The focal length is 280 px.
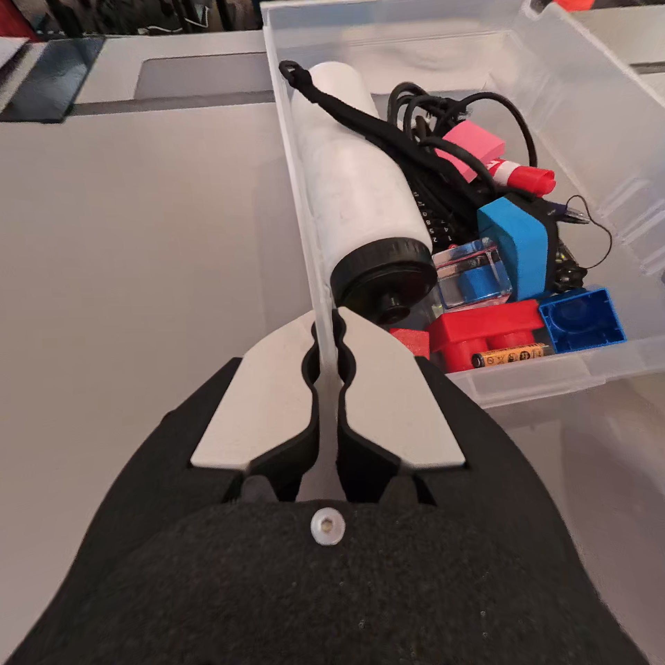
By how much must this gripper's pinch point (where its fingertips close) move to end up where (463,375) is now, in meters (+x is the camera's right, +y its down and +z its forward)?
(0.069, 0.032, 0.001)

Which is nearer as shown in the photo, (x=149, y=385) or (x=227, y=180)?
(x=149, y=385)

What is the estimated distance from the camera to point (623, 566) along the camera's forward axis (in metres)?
0.152

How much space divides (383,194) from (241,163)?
0.198 metres

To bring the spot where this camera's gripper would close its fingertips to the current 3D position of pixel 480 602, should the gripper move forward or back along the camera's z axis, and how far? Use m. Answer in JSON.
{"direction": "back", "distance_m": 0.102}

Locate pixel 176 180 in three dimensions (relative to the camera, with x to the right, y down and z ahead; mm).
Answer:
(-154, -150, 275)

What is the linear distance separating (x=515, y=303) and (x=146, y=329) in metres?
0.256

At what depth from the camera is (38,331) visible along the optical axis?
0.209 meters

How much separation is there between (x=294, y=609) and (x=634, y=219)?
259mm

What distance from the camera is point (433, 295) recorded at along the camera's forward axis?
18.0cm

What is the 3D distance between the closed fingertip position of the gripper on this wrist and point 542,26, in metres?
0.276

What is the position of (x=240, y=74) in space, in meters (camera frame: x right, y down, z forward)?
(-0.117, -0.326, 0.353)

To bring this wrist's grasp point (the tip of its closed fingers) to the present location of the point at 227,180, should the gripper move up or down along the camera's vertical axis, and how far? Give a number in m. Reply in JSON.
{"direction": "up", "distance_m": 0.141}

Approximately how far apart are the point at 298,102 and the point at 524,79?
189 millimetres

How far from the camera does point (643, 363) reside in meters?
0.144

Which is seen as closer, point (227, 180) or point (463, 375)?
point (463, 375)

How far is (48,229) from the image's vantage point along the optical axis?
250 mm

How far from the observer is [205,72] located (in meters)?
0.355

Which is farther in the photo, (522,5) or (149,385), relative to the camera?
(522,5)

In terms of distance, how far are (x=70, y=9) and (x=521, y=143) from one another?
0.976 meters

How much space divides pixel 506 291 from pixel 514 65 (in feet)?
0.727

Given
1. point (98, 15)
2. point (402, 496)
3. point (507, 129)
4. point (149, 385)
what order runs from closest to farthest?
1. point (402, 496)
2. point (149, 385)
3. point (507, 129)
4. point (98, 15)

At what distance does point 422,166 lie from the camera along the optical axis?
0.180m

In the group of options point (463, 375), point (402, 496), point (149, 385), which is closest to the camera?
point (402, 496)

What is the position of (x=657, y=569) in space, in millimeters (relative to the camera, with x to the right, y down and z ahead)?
(176, 129, 151)

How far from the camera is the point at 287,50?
22.5cm

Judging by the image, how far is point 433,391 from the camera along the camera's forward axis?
8.2cm
